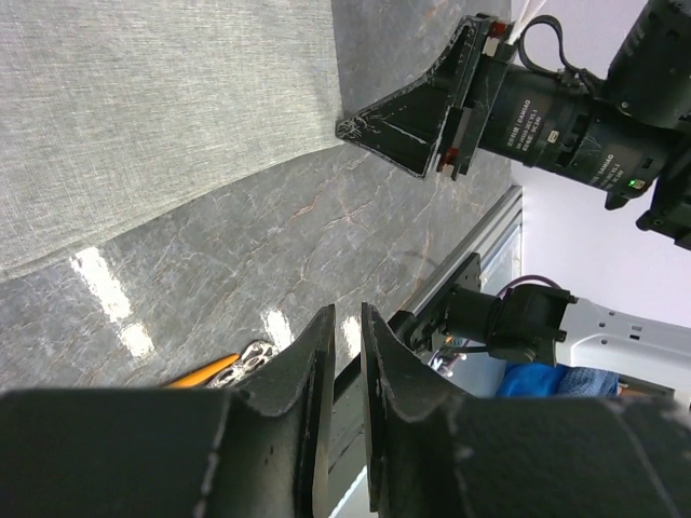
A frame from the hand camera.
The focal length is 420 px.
i need the depth for point x=542, y=378
A: 470 millimeters
B: 819 millimeters
C: 1425 millimeters
Answer:
B
Point x=490, y=101 is how far from the camera?
A: 249 millimeters
B: 389 millimeters
Answer:
A
Which is nearest the camera out of point x=456, y=67 and point x=522, y=188?
A: point x=456, y=67
B: point x=522, y=188
Answer:
A
Out of point x=216, y=300 and point x=172, y=189, which is closer in?
A: point x=216, y=300
B: point x=172, y=189
Answer:
B
please estimate depth for point x=608, y=91
A: 229 millimeters
B: 383 millimeters
C: 137 millimeters
Answer:
A
